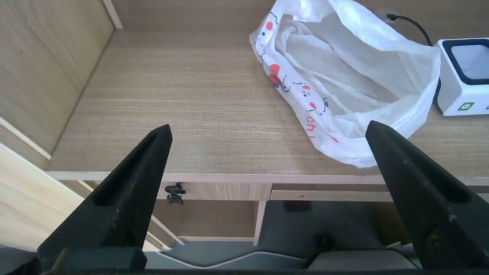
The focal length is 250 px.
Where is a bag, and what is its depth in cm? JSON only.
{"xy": [354, 76], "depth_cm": 43.3}
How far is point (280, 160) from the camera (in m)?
0.35
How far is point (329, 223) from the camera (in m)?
1.00
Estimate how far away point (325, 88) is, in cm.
41.8
